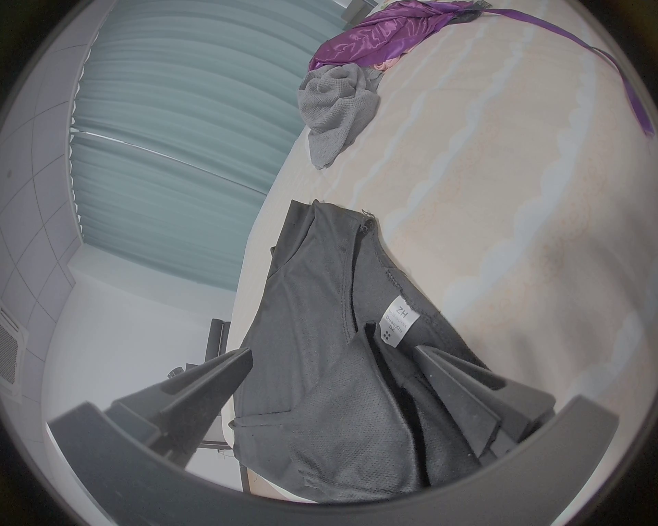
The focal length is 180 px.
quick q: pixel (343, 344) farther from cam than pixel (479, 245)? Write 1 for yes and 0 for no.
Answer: 1
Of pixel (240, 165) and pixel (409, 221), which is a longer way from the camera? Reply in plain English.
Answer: My answer is pixel (240, 165).
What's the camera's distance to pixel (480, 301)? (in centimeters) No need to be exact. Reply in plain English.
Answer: It's about 7 centimeters away.
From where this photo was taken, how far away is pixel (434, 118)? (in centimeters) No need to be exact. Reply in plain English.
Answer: It's 12 centimeters away.
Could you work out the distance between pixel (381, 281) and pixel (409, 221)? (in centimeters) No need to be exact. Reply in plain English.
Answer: Estimated: 5 centimeters.
